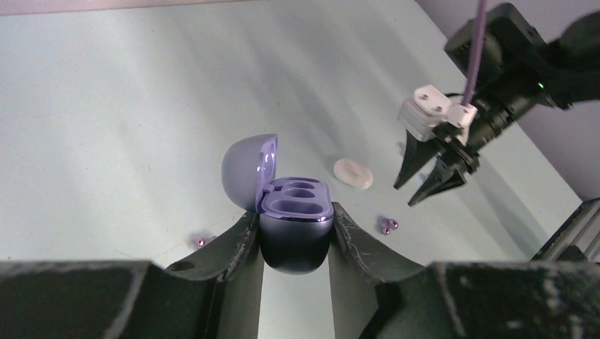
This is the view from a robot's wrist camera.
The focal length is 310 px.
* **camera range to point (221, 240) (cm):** 9.5
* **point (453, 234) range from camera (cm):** 52.4
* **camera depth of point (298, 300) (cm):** 38.8
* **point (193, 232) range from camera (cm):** 38.0
